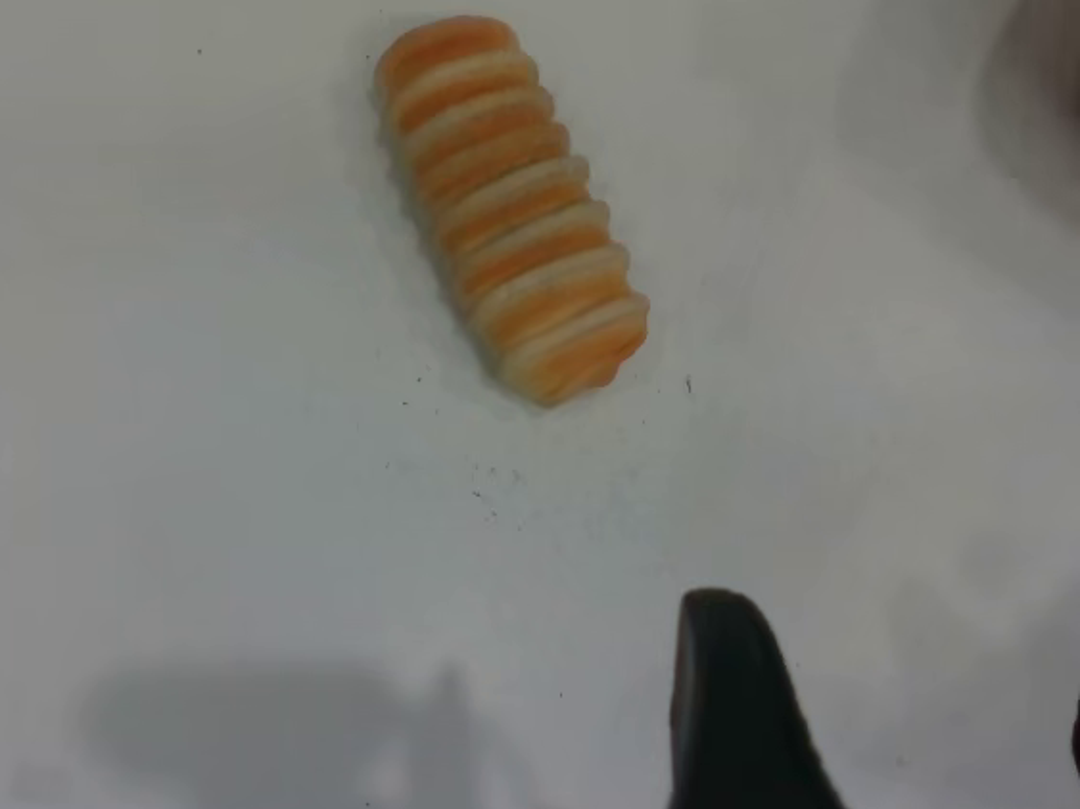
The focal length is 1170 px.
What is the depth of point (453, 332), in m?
0.437
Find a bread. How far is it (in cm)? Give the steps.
Position in the image: (536, 273)
Edges: (434, 23), (587, 387)
Size in pixels = sqrt((587 - 434)^2 + (387 - 23)^2) = 395 px
Physical size ≈ 14.4 cm
Distance from the camera = focal length * physical size / size in pixels = 1170 * 14.4 / 395 = 42.7 cm
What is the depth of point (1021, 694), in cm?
43.8
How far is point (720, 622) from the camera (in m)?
0.115
